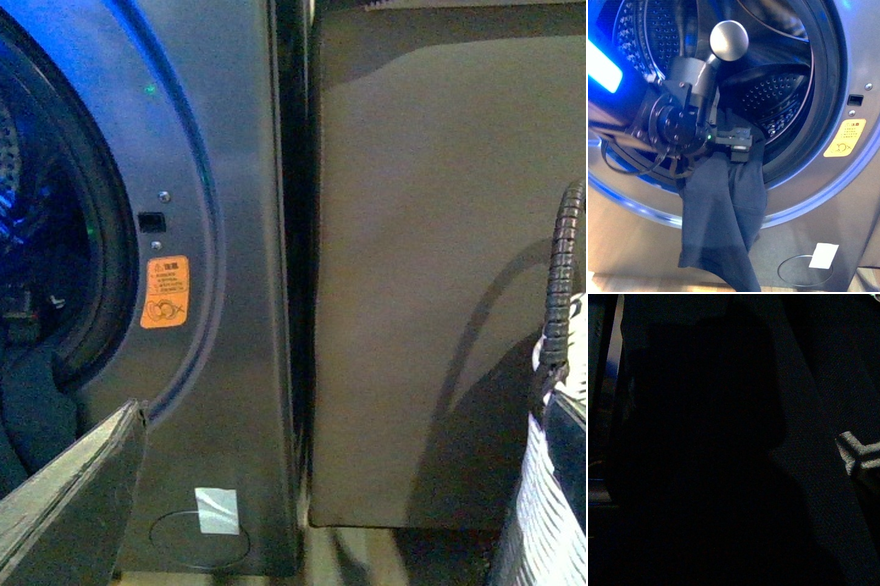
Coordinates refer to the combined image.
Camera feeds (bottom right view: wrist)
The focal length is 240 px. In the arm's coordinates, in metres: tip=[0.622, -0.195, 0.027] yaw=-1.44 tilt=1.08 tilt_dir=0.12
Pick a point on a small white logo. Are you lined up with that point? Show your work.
Small white logo: pixel (864, 457)
Going straight down, the gripper lands at: (782, 487)
Error right in the image ≈ 0.027 m
Error up in the image ≈ 0.005 m
Image right, in the arm's axes = (cos(yaw), sin(yaw)) = (cos(-1.44), sin(-1.44)) = (0.130, -0.991)
Image up, in the arm's axes = (-sin(yaw), cos(yaw)) = (0.991, 0.130)
Move = error right * image right + error up * image up = 0.027 * (0.130, -0.991) + 0.005 * (0.991, 0.130) = (0.008, -0.026) m
New position = tip + move = (0.622, -0.195) + (0.008, -0.026) = (0.630, -0.221) m
Distance to move = sqrt(0.008^2 + (-0.026)^2) = 0.027 m
Lined up (within 0.02 m)? 0.027 >= 0.02, so no
